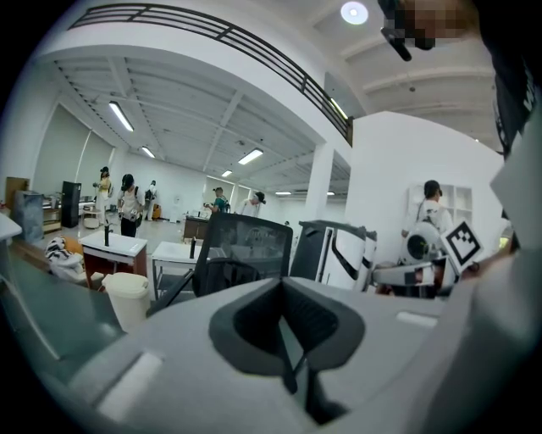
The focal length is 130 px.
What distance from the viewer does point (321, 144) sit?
75.95 inches

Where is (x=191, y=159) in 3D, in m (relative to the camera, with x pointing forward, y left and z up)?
(4.213, 3.289, 2.159)

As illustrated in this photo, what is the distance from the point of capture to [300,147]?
2586 mm

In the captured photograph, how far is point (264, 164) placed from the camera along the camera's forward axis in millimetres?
3958

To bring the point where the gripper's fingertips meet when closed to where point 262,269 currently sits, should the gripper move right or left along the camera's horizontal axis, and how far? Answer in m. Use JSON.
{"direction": "left", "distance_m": 0.083}

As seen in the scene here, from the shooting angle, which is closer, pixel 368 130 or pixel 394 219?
pixel 394 219

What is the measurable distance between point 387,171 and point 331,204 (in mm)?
2997

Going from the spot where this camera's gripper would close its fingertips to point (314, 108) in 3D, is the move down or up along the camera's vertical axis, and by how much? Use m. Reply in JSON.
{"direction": "up", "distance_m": 1.721}

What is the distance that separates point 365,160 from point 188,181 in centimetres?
592.0

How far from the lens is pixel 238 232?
0.687 m

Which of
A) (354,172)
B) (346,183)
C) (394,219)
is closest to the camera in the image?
(394,219)

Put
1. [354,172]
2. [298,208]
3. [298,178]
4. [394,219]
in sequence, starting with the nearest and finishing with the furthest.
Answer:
[394,219], [354,172], [298,178], [298,208]

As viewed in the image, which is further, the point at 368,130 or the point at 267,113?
the point at 368,130

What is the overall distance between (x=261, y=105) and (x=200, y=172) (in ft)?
14.355

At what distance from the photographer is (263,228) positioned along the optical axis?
728 mm

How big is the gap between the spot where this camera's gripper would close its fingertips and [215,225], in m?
0.646

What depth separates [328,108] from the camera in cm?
205.1

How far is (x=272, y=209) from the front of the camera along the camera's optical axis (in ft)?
19.938

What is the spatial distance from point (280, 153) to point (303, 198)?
9.257 ft

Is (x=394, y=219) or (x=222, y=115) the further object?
(x=222, y=115)

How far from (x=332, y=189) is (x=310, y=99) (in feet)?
10.641

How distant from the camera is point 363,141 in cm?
221.1

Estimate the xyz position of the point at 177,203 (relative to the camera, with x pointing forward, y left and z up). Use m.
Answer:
(4.387, 3.986, 0.458)

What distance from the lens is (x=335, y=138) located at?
197.8 cm

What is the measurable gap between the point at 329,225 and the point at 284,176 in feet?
12.702

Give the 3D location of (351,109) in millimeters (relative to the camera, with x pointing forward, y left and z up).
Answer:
(2411, -1913, 2682)

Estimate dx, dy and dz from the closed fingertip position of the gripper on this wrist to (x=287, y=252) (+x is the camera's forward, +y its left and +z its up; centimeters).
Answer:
(58.1, -5.3, -15.2)
